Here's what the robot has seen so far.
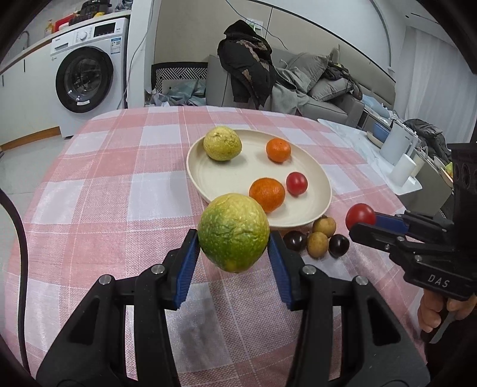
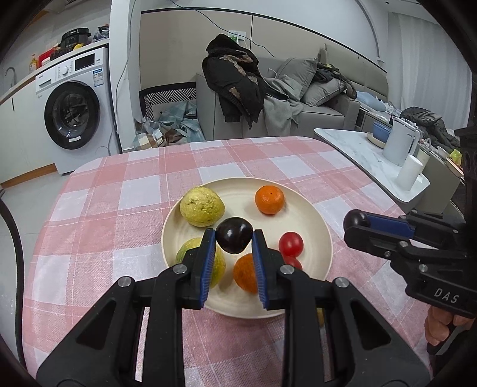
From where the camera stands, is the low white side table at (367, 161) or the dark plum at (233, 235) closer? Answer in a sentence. Measured from the camera, the closer of the low white side table at (367, 161) and the dark plum at (233, 235) is the dark plum.
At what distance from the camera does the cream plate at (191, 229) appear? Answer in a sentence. The scene depth at the cream plate at (191, 229) is 0.219 metres.
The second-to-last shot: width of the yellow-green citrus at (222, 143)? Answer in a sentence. The estimated width of the yellow-green citrus at (222, 143) is 0.049 metres.
